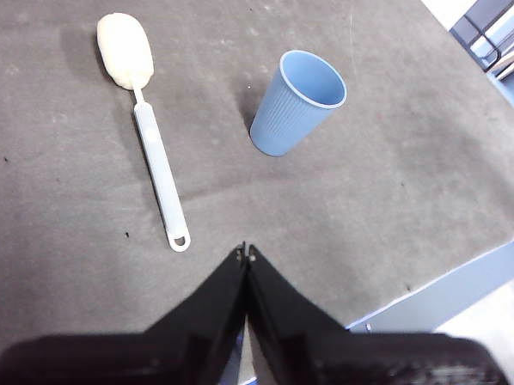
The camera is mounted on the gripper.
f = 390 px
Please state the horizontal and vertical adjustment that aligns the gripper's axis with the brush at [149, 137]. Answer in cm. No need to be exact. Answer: Left by 10 centimetres, down by 3 centimetres.
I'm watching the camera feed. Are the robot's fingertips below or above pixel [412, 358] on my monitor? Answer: Above.
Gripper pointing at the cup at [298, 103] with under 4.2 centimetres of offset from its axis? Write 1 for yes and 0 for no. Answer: 0
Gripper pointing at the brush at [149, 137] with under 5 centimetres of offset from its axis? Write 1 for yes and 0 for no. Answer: 0
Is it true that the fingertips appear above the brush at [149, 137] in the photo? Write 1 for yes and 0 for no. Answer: 0.
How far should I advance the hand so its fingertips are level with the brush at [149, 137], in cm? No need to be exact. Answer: About 27 centimetres.
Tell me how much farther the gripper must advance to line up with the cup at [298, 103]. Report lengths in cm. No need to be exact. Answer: 28 centimetres.
